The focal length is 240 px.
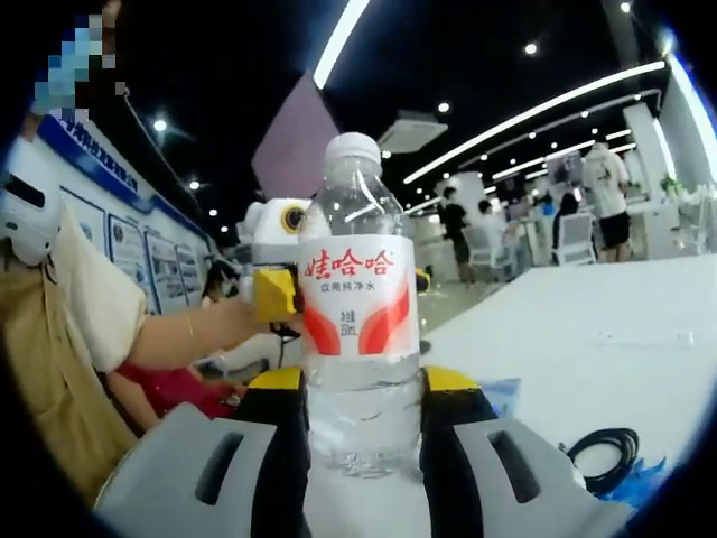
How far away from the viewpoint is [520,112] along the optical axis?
276.1 cm

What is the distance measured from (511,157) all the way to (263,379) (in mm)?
5809

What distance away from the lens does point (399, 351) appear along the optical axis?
3.39 inches

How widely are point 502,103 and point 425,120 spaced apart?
149.9 cm

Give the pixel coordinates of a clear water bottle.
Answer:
(361, 303)

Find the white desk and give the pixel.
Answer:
(605, 325)

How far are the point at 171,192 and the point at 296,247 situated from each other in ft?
12.915

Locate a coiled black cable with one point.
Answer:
[598, 454]

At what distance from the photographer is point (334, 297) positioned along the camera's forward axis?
8.7cm

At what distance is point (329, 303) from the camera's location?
0.087 m

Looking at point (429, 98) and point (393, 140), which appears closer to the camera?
point (429, 98)

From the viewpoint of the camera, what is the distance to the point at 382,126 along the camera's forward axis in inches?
116.00

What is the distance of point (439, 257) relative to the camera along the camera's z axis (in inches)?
185.53

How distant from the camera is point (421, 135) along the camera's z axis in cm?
308.5

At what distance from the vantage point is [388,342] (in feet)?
0.278

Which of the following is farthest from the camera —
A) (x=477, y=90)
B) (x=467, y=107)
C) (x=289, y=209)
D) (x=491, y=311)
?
(x=467, y=107)

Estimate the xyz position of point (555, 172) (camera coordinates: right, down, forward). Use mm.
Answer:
(2467, -1188, 2148)

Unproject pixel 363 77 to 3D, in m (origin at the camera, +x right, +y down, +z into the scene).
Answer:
(0.000, -2.130, 2.108)

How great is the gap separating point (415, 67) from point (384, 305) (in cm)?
305.1

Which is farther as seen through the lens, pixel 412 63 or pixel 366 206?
pixel 412 63
